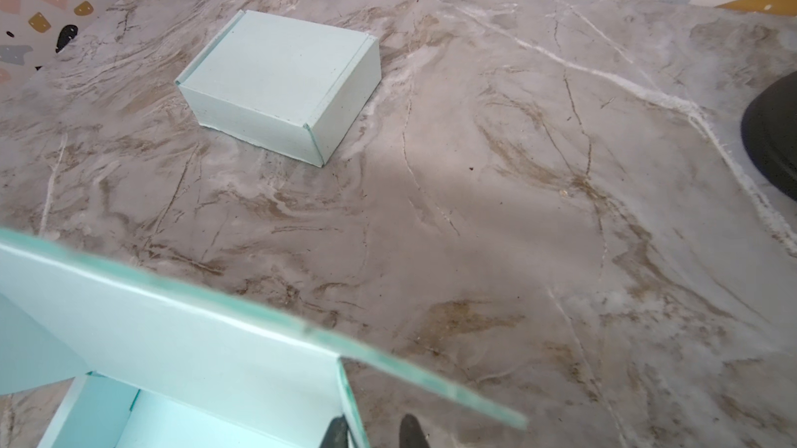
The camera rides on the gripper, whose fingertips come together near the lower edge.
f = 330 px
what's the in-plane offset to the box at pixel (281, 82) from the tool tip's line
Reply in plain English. The offset is 7.2 cm left and 7.6 cm up.
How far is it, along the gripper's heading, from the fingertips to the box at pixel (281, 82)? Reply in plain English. 23.7 cm in the pointing direction.
